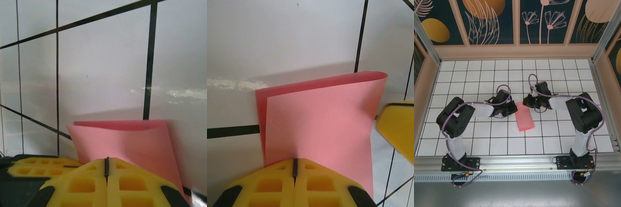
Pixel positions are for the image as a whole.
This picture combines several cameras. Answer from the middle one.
(1) In the camera's picture, would you move the gripper up or down to point at the sheet @ <323, 125>?
Solution: Up
(2) Left or right of the gripper: the sheet @ <323, 125>?
Solution: Right
(3) Estimate how much forward motion is left before the fingertips draw even with the sheet @ <323, 125>.
Solution: 1.1 centimeters
